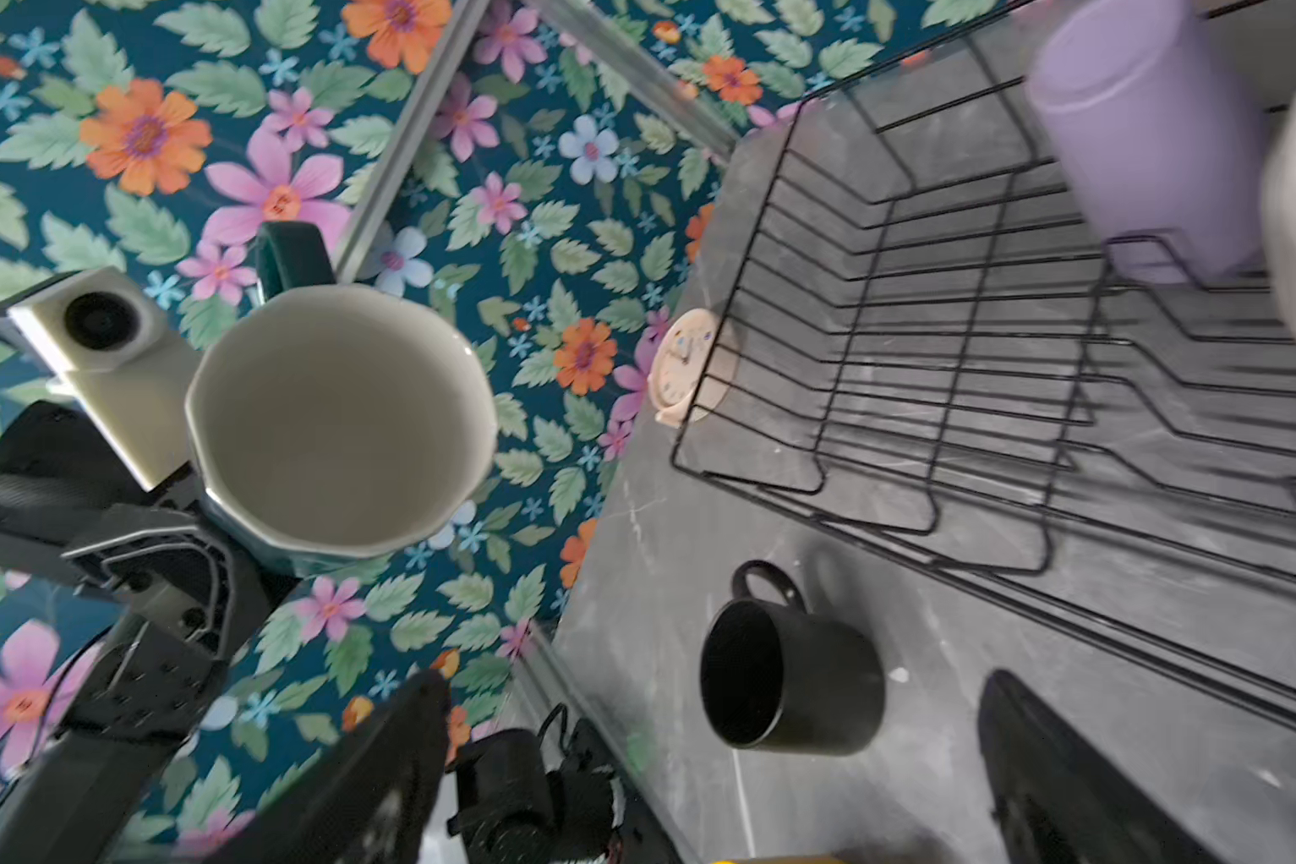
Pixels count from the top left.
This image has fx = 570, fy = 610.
<question>Along the horizontal axis of the image, is the mug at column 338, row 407 left or right of the lilac tumbler?</question>
<answer>left</answer>
<question>In the image, does the lilac tumbler appear up or down from the mug?</question>
<answer>up</answer>
